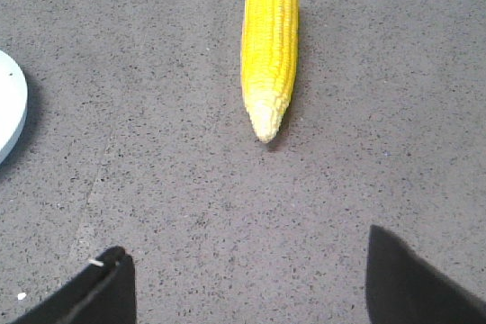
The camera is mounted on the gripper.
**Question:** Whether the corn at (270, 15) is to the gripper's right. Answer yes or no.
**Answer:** yes

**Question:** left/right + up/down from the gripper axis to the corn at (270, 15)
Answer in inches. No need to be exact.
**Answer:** 1 inch to the right, 2 inches up

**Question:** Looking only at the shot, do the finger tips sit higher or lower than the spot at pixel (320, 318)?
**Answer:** higher

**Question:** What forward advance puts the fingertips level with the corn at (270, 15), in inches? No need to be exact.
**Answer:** 12 inches

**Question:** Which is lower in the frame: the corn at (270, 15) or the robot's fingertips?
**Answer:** the robot's fingertips

